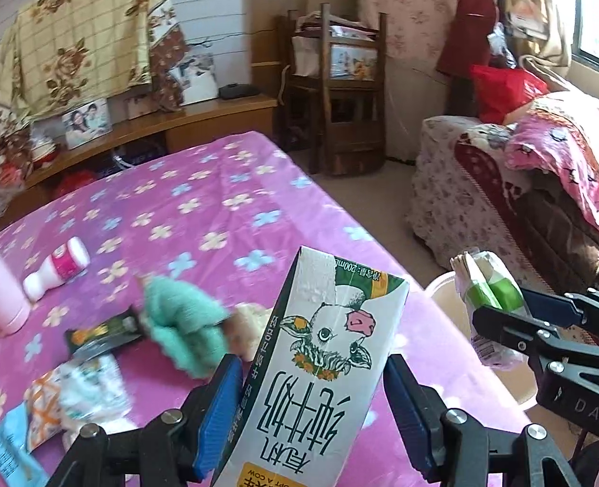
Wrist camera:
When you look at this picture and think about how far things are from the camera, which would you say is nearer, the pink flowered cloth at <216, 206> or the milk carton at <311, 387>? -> The milk carton.
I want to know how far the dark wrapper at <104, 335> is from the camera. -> 22.9 centimeters.
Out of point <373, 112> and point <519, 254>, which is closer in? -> Point <519, 254>.
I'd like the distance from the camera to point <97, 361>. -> 21.7 centimeters.
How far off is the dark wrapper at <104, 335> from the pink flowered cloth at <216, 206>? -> 26.8 centimeters.
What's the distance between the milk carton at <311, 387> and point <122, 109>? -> 168.2 centimeters.
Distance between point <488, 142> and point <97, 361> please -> 89.9 centimeters.
